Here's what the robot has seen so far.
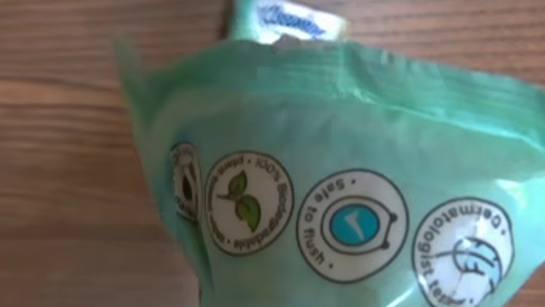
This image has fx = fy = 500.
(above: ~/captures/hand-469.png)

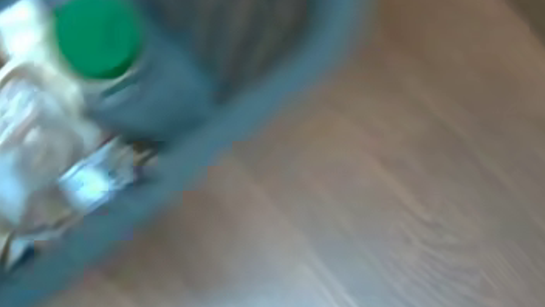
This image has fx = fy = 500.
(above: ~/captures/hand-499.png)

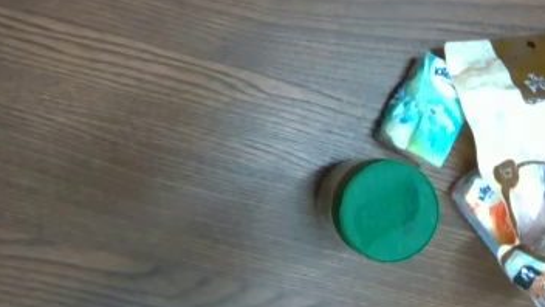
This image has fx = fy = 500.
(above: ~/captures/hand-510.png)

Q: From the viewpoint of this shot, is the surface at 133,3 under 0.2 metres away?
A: no
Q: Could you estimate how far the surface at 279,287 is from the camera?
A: 0.391 metres
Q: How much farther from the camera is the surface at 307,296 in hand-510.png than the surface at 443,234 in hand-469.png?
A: 0.319 metres
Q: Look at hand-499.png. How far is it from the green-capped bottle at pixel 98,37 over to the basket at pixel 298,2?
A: 0.186 metres
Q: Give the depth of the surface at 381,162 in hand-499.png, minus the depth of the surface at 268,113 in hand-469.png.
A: 0.445 metres
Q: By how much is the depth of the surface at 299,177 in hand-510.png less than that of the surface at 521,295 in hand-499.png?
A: 0.126 metres
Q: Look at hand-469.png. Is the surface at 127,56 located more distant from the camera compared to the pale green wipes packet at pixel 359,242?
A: yes
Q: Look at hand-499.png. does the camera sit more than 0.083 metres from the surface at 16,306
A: yes
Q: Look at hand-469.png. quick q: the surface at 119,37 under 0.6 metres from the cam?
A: yes
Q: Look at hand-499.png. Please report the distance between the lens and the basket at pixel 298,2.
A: 0.276 metres
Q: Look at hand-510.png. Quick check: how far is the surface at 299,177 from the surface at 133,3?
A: 0.182 metres
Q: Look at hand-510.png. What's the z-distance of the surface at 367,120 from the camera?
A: 0.398 metres
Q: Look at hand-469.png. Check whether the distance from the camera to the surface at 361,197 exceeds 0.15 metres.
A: no
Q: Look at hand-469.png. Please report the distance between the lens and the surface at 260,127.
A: 0.083 metres
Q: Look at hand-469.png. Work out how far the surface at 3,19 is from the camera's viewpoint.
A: 0.233 metres
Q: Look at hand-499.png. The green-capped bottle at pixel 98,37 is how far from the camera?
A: 0.390 metres
